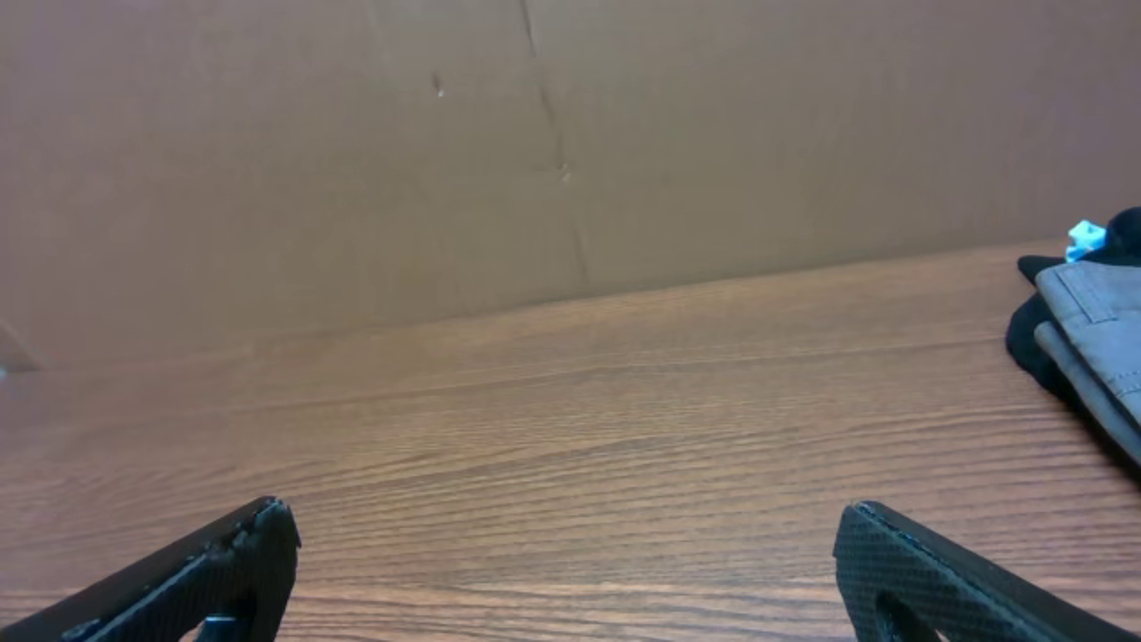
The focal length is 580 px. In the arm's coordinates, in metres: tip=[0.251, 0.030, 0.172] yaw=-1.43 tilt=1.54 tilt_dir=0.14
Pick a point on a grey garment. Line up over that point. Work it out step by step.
Grey garment: at (1111, 416)
Spot straight below the gripper: below the picture
Error right in the picture ≈ 0.255 m
Error up in the picture ≈ 0.176 m
Picture right, in the arm's axes = (cos(yaw), sin(yaw)) = (cos(-1.43), sin(-1.43)) = (0.140, -0.990)
Picture up, in the arm's axes = (-sin(yaw), cos(yaw)) = (0.990, 0.140)
Move = error right × picture right + error up × picture up = 0.255 × (0.140, -0.990) + 0.176 × (0.990, 0.140) = (0.210, -0.228) m
Goal = tip + move = (0.251, 0.030) + (0.210, -0.228) = (0.461, -0.198) m
Distance to move = √(0.210² + (-0.228)²) = 0.310 m
Lined up already (within 0.02 m)? 0.310 ≥ 0.02, so no
